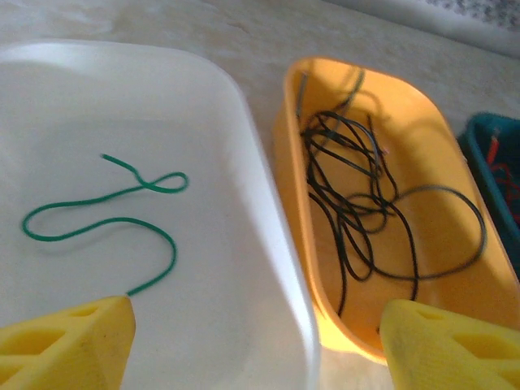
Looking at the image, how far left or right of the fingertips is the teal bin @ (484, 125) (mm)? Leave out the unit. Positive means left. Answer: -240
What's the approach-axis offset to the white plastic tray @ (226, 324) from the fingertips (mm)? Leave out the unit. Answer: 83
How far forward along the tool axis does the teal bin sit relative to the gripper's fingertips (mm)? Leave out the unit. Answer: 266
Is the white plastic tray on the gripper's line, within 39 millimetres? Answer: No.
